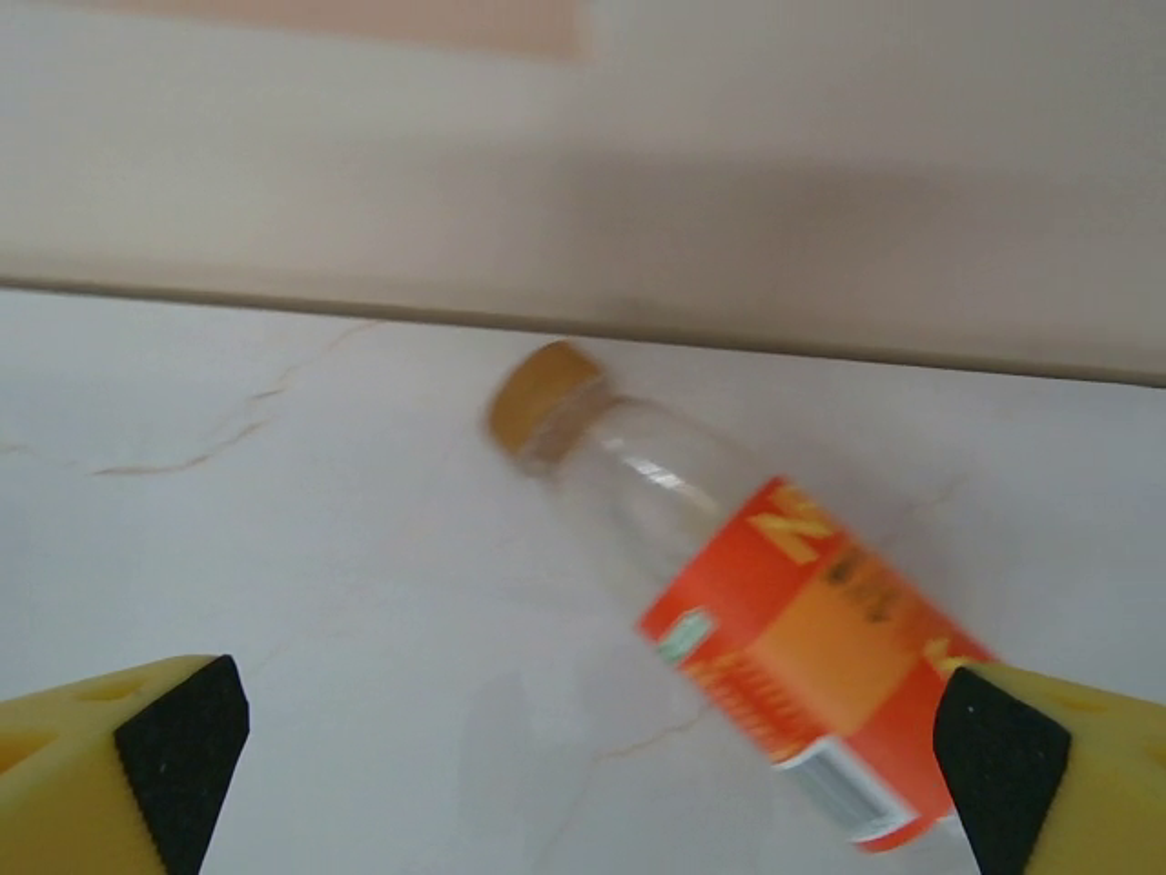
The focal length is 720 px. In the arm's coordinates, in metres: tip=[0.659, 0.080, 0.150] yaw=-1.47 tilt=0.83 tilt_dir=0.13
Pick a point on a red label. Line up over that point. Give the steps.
Red label: pixel (824, 655)
Spot straight below the gripper: (599, 700)
Gap right in the picture ≈ 0.051 m
Gap up in the picture ≈ 0.010 m
Picture right, in the arm's axes = (cos(yaw), sin(yaw)) = (cos(-1.47), sin(-1.47)) = (0.101, -0.995)
Picture up, in the arm's axes = (-sin(yaw), cos(yaw)) = (0.995, 0.101)
Move = gap right × picture right + gap up × picture up = 0.051 × (0.101, -0.995) + 0.010 × (0.995, 0.101) = (0.015, -0.050) m
New position = tip + move = (0.659, 0.080) + (0.015, -0.050) = (0.674, 0.030) m
Distance to move = √(0.015² + (-0.050)²) = 0.052 m
Lined up before moving (within 0.02 m)? 0.052 ≥ 0.02, so no
